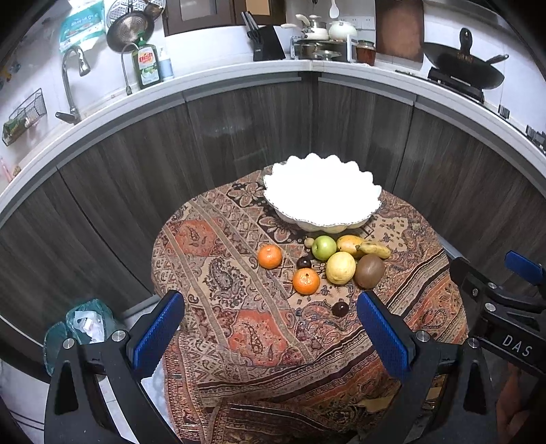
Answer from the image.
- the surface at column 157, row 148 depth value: 0.479 m
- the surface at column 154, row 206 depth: 0.578 m
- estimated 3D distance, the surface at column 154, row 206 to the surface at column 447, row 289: 0.792 m
